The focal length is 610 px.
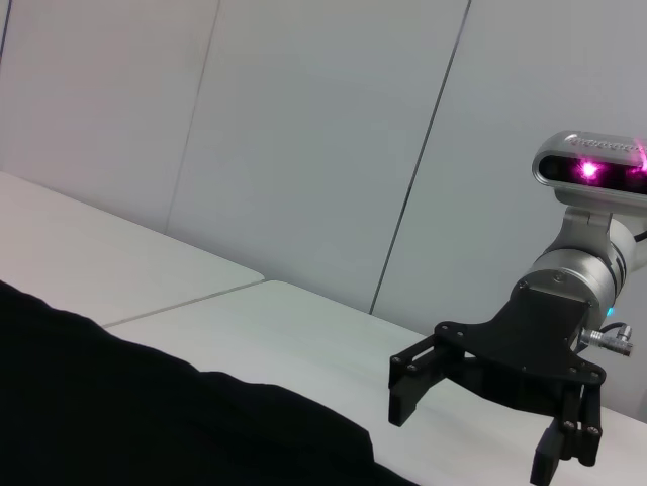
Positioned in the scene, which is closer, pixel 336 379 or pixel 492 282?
pixel 336 379

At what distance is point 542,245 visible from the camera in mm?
850

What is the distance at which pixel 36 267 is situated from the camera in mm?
689

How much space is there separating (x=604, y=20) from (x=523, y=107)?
5.54 inches

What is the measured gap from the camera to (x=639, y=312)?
2.690ft

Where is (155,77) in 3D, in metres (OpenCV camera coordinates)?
(-0.259, -0.271, 0.994)

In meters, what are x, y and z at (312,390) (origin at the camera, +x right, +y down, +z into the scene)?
(-0.004, 0.139, 0.593)

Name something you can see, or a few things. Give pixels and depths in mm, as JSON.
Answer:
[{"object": "shirt", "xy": [153, 415], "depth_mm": 449}, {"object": "pale wall", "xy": [304, 122], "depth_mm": 932}]

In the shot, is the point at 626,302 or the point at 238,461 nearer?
the point at 238,461

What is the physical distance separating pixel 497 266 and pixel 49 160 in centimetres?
76.8

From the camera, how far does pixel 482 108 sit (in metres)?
0.851

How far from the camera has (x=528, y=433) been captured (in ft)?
2.118

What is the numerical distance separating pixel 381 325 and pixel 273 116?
14.04 inches

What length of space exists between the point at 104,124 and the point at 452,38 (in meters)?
0.575

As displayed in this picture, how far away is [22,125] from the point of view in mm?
1082

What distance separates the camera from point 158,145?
101.0 cm

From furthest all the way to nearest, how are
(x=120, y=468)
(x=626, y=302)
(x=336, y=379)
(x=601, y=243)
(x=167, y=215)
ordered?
(x=167, y=215), (x=626, y=302), (x=336, y=379), (x=601, y=243), (x=120, y=468)

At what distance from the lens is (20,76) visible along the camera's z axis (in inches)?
42.08
